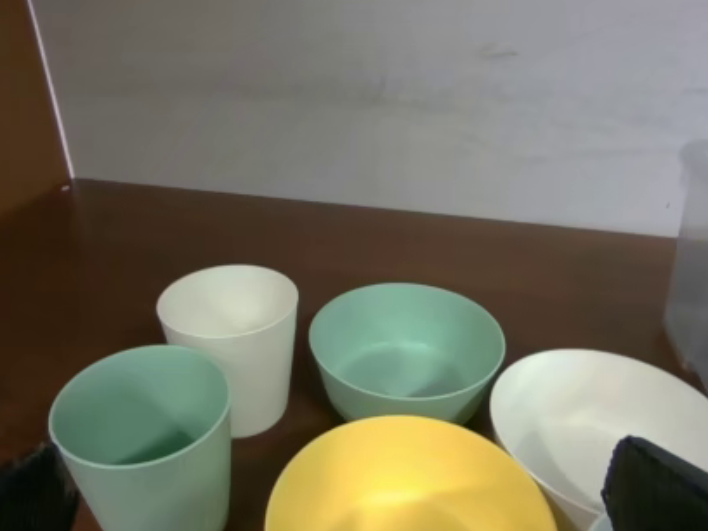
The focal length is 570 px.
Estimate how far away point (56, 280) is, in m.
0.51
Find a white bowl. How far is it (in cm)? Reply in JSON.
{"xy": [576, 398], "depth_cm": 34.1}
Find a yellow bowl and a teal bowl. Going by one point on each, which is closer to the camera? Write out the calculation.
Yellow bowl: pixel (403, 505), depth ≈ 28.7 cm
Teal bowl: pixel (406, 342), depth ≈ 40.9 cm
Compare the depths: 28.7 < 40.9
Answer: yellow bowl
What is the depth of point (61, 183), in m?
0.72
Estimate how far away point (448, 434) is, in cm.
27.9
